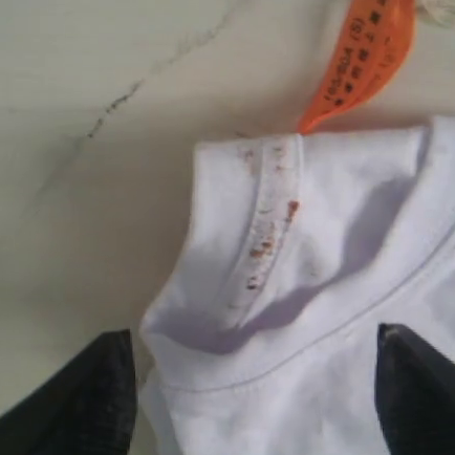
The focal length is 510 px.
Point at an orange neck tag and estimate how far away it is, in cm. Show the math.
Pixel: (350, 65)
Edge pixels: (333, 56), (388, 80)
Span in the image = sqrt((388 - 333)^2 + (80 - 56)^2) = 60 px
True span ≈ 1.7 cm
Depth = focal length * true span / span in the image = 510 * 1.7 / 60 = 14.4 cm
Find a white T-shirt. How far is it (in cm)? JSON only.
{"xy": [441, 230], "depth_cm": 16.4}
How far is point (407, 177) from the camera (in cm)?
15.8
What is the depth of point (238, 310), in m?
0.164
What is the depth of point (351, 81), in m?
0.151
